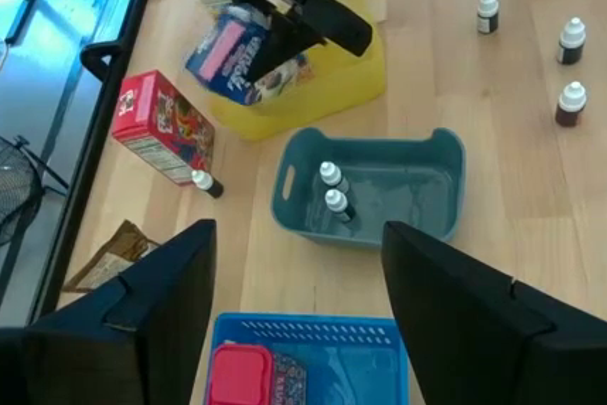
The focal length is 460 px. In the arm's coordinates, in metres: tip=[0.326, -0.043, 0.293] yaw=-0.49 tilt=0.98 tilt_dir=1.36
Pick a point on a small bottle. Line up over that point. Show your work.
Small bottle: at (570, 105)
Where the gripper would land: (425, 388)
Gap right in the picture ≈ 0.154 m
Gap up in the picture ≈ 0.191 m
Picture right, in the arm's axes = (cos(yaw), sin(yaw)) = (cos(-0.49), sin(-0.49)) = (0.882, -0.471)
Picture up, in the arm's axes = (-sin(yaw), cos(yaw)) = (0.471, 0.882)
Move = gap right × picture right + gap up × picture up = 0.154 × (0.882, -0.471) + 0.191 × (0.471, 0.882) = (0.226, 0.096) m
Target = tip + move = (0.326, -0.043) + (0.226, 0.096) = (0.552, 0.053) m
Length of the move = √(0.226² + 0.096²) = 0.246 m
Already lined up (within 0.02 m)? 0.246 ≥ 0.02, so no
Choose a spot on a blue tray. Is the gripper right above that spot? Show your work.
Blue tray: at (347, 349)
Where the gripper would land: (425, 388)
Gap right in the picture ≈ -0.055 m
Gap up in the picture ≈ 0.032 m
Picture right, in the arm's axes = (cos(yaw), sin(yaw)) = (cos(-0.49), sin(-0.49)) = (0.882, -0.471)
Picture up, in the arm's axes = (-sin(yaw), cos(yaw)) = (0.471, 0.882)
Move = gap right × picture right + gap up × picture up = -0.055 × (0.882, -0.471) + 0.032 × (0.471, 0.882) = (-0.033, 0.054) m
Target = tip + move = (0.326, -0.043) + (-0.033, 0.054) = (0.293, 0.011) m
Length of the move = √((-0.033)² + 0.054²) = 0.063 m
Lined up (within 0.02 m)? 0.063 ≥ 0.02, so no
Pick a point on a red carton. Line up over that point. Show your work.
Red carton: at (162, 128)
Where the gripper would land: (425, 388)
Gap right in the picture ≈ -0.195 m
Gap up in the picture ≈ 0.230 m
Picture right, in the arm's axes = (cos(yaw), sin(yaw)) = (cos(-0.49), sin(-0.49)) = (0.882, -0.471)
Picture up, in the arm's axes = (-sin(yaw), cos(yaw)) = (0.471, 0.882)
Move = gap right × picture right + gap up × picture up = -0.195 × (0.882, -0.471) + 0.230 × (0.471, 0.882) = (-0.064, 0.295) m
Target = tip + move = (0.326, -0.043) + (-0.064, 0.295) = (0.262, 0.252) m
Length of the move = √((-0.064)² + 0.295²) = 0.302 m
Already lined up (within 0.02 m)? 0.302 ≥ 0.02, so no
